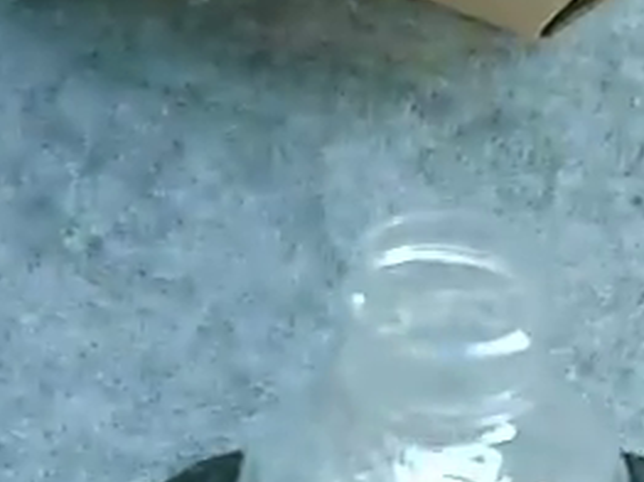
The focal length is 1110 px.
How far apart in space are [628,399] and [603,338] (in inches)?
0.50

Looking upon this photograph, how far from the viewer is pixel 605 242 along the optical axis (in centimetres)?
20.7

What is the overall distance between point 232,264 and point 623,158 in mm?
77

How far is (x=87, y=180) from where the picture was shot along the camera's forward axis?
0.205 m

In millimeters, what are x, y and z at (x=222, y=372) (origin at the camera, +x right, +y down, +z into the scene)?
(-18, 24, 204)

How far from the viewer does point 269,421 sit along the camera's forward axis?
0.204m

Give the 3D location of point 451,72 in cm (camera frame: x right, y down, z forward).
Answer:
(2.4, -3.2, 20.8)

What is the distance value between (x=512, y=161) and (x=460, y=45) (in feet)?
0.078

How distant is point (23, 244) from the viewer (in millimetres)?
204

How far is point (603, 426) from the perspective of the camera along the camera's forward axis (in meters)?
0.205

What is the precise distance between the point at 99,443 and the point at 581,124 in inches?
4.18

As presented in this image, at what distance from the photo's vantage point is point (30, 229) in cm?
20.4

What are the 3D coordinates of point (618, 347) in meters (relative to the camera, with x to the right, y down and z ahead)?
(0.056, 0.020, 0.206)

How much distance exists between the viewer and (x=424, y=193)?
8.13 inches

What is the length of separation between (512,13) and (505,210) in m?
0.037

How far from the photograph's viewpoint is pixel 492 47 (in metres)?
0.208

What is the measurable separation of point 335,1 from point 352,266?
4.9cm

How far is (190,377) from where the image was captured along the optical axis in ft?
0.668
